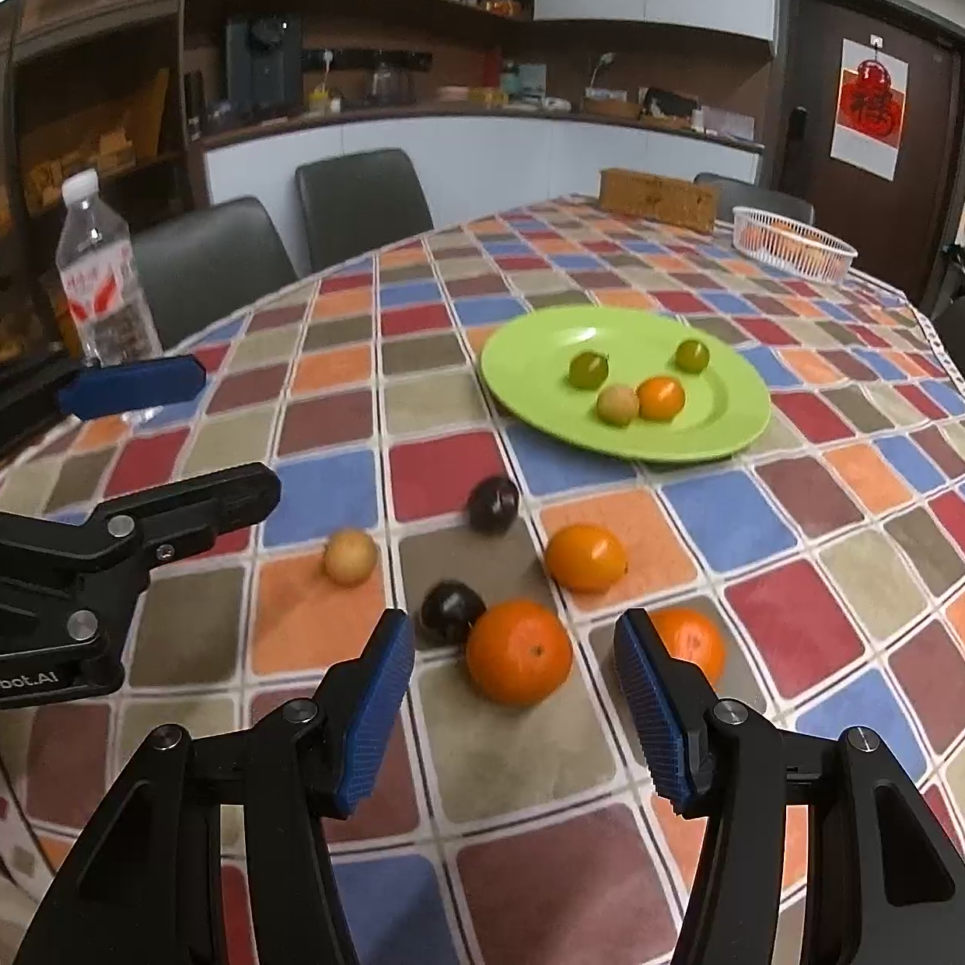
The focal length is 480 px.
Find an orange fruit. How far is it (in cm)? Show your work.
Location: (517, 654)
Opposite edges: (473, 682), (561, 623)
Apparent size = sqrt((561 - 473)^2 + (682 - 623)^2) = 106 px
Physical size: about 4.0 cm
Depth = focal length * physical size / apparent size = 480 * 4.0 / 106 = 18.1 cm
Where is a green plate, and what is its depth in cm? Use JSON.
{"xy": [526, 359], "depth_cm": 36.2}
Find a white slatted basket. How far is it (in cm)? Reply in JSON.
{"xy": [772, 239], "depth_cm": 70.1}
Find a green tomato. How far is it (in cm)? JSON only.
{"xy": [586, 373], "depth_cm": 33.0}
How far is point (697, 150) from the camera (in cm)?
147.7
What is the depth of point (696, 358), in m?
0.36
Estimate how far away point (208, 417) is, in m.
0.32
